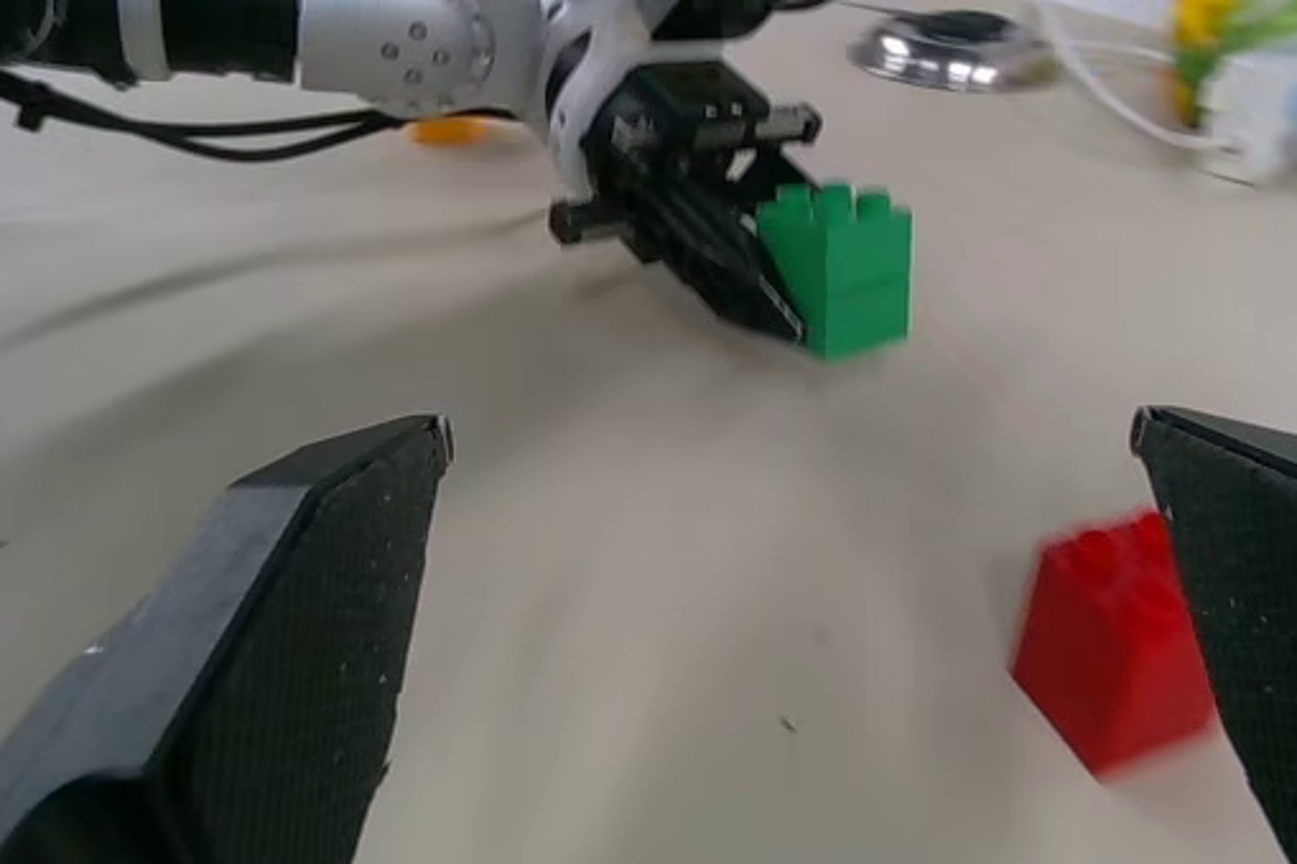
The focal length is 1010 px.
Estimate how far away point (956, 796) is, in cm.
20.1
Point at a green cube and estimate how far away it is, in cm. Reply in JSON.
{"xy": [837, 268], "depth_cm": 31.1}
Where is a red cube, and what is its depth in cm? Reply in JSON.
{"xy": [1112, 643], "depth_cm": 19.4}
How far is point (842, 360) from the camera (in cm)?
34.3
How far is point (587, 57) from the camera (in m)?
0.349
